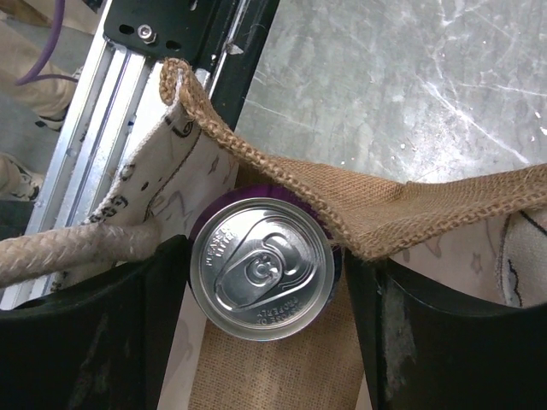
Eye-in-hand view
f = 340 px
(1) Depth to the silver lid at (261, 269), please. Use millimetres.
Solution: 122 millimetres
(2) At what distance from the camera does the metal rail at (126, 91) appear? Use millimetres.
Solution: 242 millimetres
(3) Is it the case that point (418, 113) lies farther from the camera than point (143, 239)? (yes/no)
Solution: yes
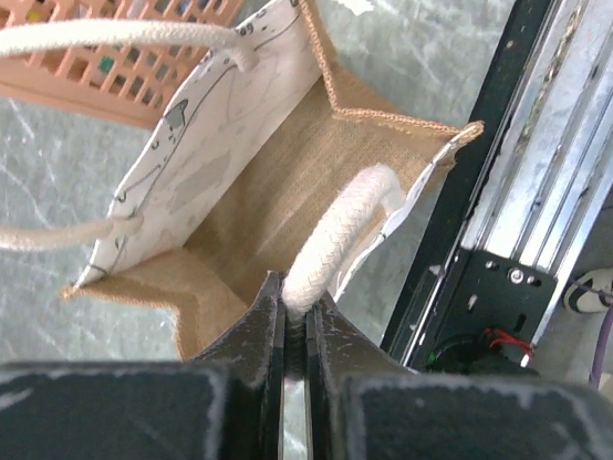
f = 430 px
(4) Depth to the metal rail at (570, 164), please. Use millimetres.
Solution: 339 millimetres
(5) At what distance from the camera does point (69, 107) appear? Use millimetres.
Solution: 258 millimetres
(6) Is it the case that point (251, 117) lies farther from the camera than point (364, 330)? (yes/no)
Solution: no
